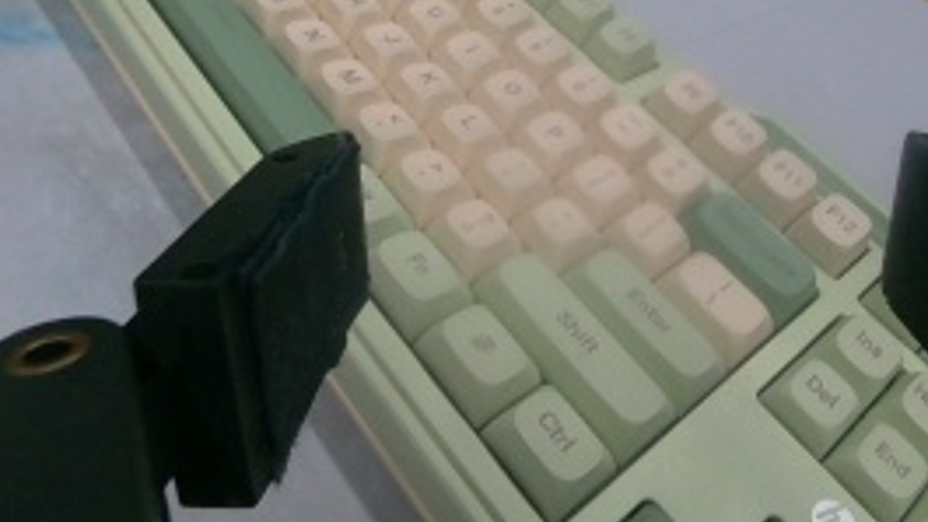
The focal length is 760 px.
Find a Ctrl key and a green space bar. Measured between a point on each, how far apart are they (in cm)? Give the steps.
Ctrl key: at (544, 443), depth ≈ 14.7 cm
Green space bar: at (271, 103), depth ≈ 18.9 cm
Offset in the image plane ≈ 9.7 cm
Depth offset = 18.9 − 14.7 = 4.2 cm
Total distance = √(offset in the image plane² + depth offset²) = √(9.7² + 4.2²) = 10.6 cm
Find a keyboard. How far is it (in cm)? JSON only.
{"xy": [653, 401], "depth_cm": 15.8}
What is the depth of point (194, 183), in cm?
19.6
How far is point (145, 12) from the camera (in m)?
0.209
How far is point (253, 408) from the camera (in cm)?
6.8
